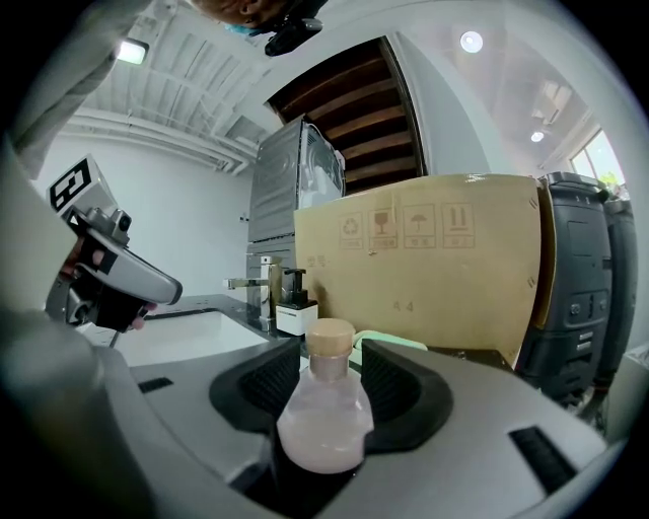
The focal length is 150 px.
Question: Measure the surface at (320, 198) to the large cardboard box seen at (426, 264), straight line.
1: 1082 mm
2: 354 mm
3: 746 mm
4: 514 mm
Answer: 3

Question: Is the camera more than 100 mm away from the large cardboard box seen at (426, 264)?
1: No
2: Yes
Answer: 2

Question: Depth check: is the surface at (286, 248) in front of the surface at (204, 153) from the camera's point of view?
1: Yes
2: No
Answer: 1

